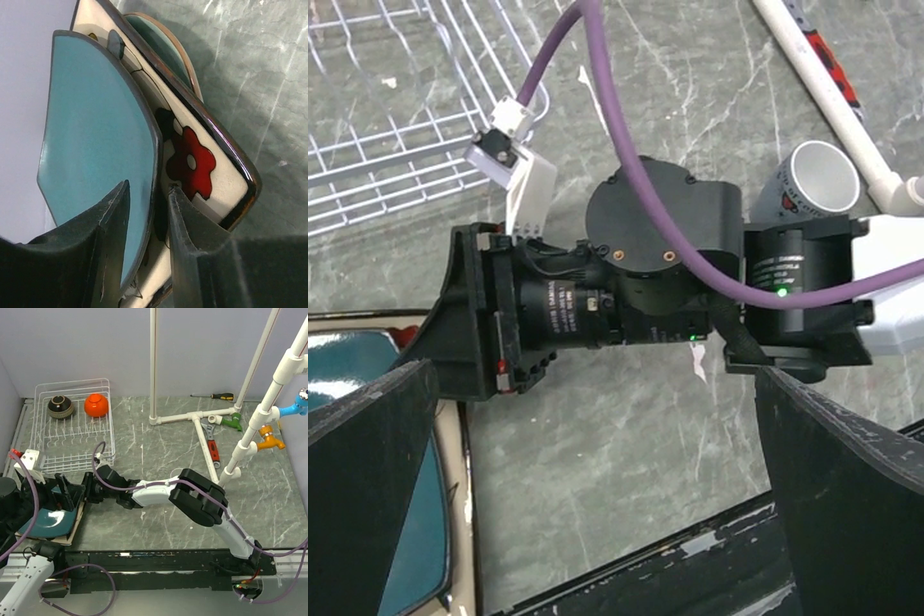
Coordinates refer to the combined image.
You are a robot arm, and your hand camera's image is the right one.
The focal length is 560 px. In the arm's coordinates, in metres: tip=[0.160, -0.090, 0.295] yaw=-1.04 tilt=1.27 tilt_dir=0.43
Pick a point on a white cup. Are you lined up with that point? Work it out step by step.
White cup: pixel (819, 180)
Where the gripper would land if lowered straight down: (491, 466)
Error right in the image ≈ 0.255 m
Error up in the image ≈ 0.246 m
Image right, in the arm's axes = (cos(yaw), sin(yaw)) = (cos(-1.04), sin(-1.04)) = (0.506, -0.862)
Image up, in the arm's axes = (-sin(yaw), cos(yaw)) = (0.862, 0.506)
Move = error right × image right + error up × image up = 0.255 × (0.506, -0.862) + 0.246 × (0.862, 0.506) = (0.341, -0.095) m
Target = tip + move = (0.160, -0.090) + (0.341, -0.095) = (0.501, -0.185) m
Distance to move = √(0.341² + (-0.095)²) = 0.354 m
Lined up (within 0.02 m)? 0.354 ≥ 0.02, so no
